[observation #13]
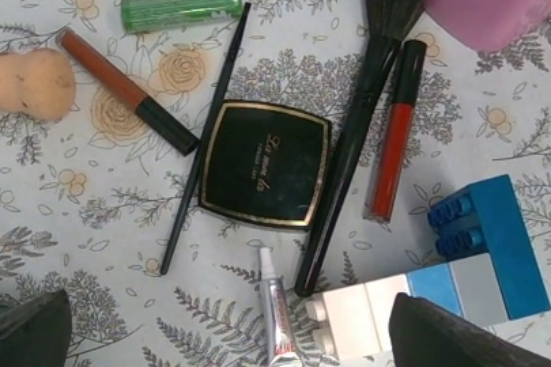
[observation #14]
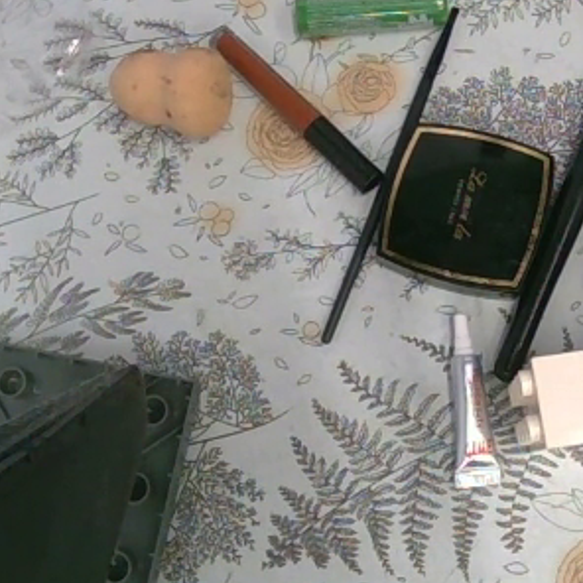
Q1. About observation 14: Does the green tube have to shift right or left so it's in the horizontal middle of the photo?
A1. left

